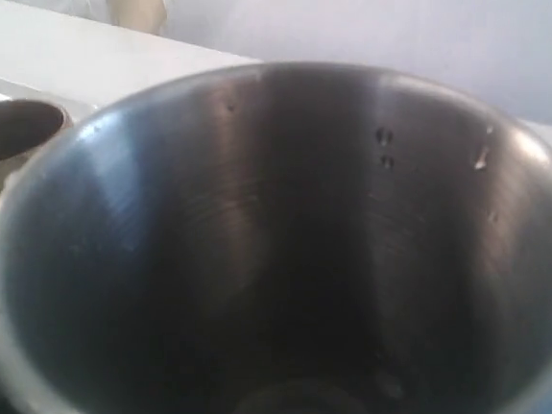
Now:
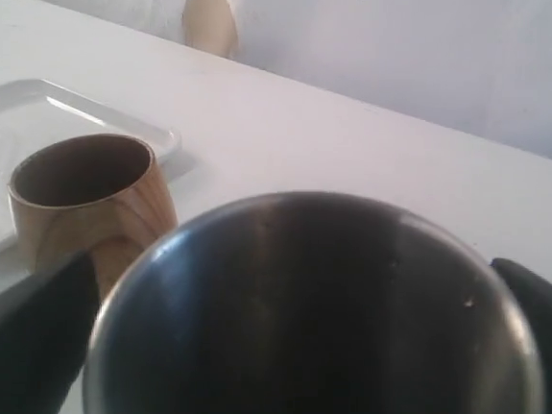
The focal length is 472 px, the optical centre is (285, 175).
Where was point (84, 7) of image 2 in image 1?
out of view
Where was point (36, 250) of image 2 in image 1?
out of view
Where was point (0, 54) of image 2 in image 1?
out of view
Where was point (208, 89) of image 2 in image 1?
[137, 65]
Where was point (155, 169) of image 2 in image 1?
[70, 125]
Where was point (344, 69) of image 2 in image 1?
[276, 38]
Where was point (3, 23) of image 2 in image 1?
out of view
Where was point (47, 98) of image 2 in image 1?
out of view
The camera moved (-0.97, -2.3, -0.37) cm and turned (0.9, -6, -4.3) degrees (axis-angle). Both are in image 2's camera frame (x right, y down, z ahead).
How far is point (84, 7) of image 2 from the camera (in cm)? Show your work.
Same point in image 1: out of view, so can't triangulate
Depth ≈ 80.4 cm
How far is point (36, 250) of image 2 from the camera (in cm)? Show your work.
Same point in image 1: out of view, so can't triangulate
Depth ≈ 21.6 cm
